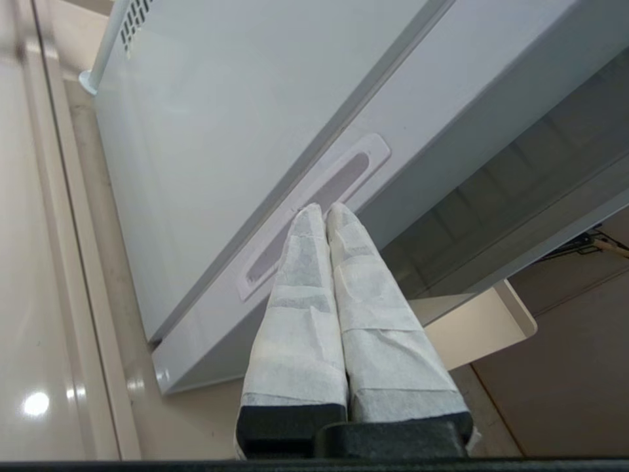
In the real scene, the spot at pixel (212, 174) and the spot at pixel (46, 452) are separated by 24 cm, point to point.
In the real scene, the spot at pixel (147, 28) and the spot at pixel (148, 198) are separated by 17 cm, point to point.
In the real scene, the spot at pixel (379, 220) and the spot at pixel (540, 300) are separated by 216 cm, point to point.
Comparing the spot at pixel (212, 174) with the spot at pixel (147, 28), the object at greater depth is the spot at pixel (147, 28).
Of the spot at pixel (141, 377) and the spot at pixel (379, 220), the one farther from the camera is the spot at pixel (141, 377).
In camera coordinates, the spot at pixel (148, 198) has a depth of 40 cm.
